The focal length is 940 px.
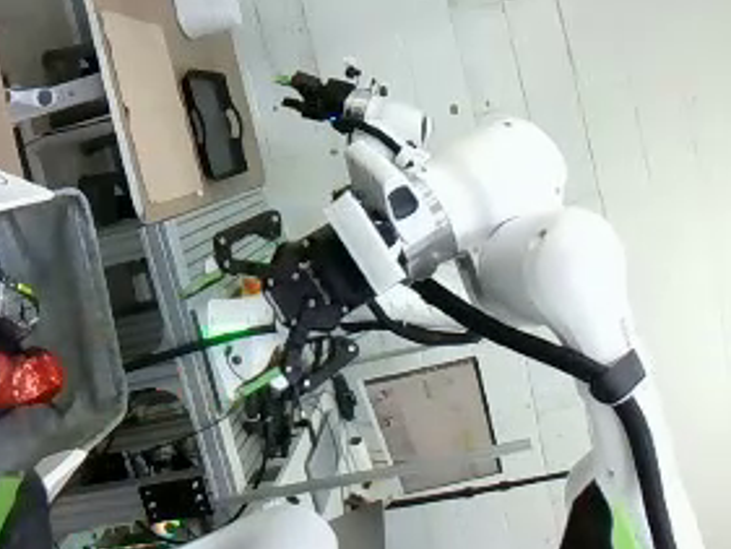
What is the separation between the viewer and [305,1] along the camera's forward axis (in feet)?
9.034

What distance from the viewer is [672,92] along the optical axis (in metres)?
2.769

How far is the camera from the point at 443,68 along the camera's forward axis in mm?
2785

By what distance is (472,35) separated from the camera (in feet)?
9.045

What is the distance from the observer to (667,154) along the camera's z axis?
2.811 meters

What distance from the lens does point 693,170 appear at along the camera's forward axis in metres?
2.818

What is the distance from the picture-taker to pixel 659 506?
0.687m

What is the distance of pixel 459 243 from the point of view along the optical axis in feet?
2.448
